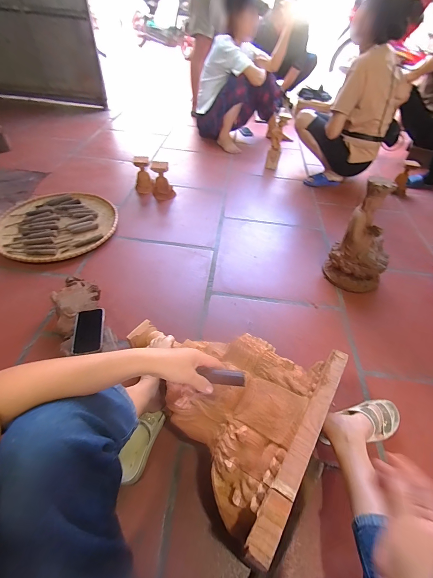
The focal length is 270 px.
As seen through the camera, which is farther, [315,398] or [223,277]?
[223,277]

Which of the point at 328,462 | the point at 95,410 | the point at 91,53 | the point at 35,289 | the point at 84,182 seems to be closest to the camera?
the point at 95,410

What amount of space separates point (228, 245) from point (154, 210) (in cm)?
45.7

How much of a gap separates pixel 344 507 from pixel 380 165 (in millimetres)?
2157

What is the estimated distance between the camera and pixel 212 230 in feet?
4.177

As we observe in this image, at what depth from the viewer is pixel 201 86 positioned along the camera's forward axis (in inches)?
68.61

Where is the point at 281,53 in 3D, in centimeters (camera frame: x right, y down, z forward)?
(39.8, -144.0, 162.7)

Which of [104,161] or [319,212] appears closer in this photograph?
[319,212]

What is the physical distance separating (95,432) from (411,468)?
15.47 inches

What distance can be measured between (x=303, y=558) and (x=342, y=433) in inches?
9.95

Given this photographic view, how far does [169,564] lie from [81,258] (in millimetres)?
978

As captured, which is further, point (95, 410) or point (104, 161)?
point (104, 161)

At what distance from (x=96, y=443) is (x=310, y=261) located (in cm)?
103.6

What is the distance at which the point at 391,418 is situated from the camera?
0.689 m

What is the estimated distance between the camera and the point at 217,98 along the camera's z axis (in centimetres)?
168.8

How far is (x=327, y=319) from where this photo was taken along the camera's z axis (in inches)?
37.19

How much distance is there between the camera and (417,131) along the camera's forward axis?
6.128ft

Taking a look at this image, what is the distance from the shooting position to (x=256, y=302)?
994 millimetres

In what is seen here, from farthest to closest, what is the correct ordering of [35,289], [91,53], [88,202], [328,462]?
1. [91,53]
2. [88,202]
3. [35,289]
4. [328,462]

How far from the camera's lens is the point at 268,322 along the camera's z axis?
3.086 feet

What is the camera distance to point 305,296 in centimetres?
103.4

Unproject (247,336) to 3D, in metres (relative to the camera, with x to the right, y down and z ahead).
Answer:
(0.086, 0.131, 0.729)

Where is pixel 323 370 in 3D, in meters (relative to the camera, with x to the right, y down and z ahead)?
(0.240, 0.182, 0.594)
